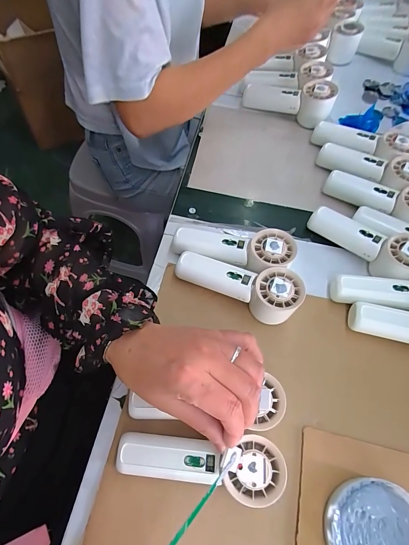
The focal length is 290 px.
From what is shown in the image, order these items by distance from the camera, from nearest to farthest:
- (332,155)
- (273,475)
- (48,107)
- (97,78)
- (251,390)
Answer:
(251,390) < (273,475) < (97,78) < (332,155) < (48,107)

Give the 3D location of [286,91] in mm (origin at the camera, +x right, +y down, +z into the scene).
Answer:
(143, -318, 583)

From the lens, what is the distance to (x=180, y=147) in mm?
694

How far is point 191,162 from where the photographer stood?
529 mm

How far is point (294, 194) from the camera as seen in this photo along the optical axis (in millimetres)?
506

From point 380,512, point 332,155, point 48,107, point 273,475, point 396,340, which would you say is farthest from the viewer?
point 48,107

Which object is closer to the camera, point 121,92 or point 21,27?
point 121,92

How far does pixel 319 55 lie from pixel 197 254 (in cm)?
48.0

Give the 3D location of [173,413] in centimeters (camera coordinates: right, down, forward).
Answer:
(-2.8, 12.4, 24.0)

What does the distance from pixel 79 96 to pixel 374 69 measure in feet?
2.098

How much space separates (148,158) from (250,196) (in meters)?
0.267

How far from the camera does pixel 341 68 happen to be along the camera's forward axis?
2.393ft

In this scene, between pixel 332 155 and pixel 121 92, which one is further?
pixel 332 155

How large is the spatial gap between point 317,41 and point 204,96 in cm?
30.7

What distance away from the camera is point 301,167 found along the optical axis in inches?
21.33

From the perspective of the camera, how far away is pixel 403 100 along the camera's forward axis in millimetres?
654

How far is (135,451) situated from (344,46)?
84.0cm

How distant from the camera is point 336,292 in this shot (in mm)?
396

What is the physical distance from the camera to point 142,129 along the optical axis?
49.9cm

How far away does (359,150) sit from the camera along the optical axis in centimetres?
52.0

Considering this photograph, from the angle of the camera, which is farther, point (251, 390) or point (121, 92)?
point (121, 92)

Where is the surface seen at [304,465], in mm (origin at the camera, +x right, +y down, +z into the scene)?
(105, 207, 298)

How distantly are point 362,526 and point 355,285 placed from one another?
10.31 inches
